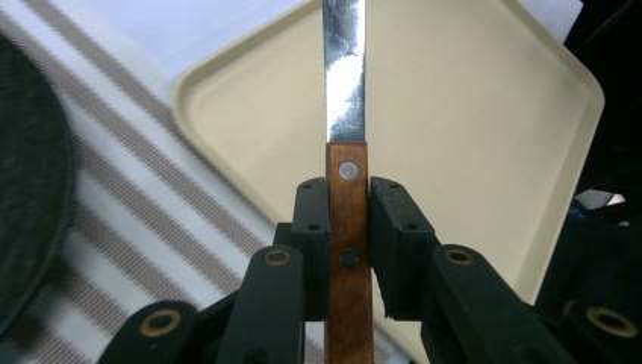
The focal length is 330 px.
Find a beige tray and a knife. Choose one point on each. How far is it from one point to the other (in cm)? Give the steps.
Beige tray: at (485, 100), depth: about 30.8 cm
Knife: at (349, 323), depth: about 9.1 cm
Offset across the image: about 18.7 cm
Depth offset = 30.8 - 9.1 = 21.7 cm
Straight-line distance = sqrt(offset across the image^2 + depth offset^2) = sqrt(18.7^2 + 21.7^2) = 28.6 cm
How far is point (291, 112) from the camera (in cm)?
22.7
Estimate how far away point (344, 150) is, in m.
0.098
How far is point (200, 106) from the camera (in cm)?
20.4
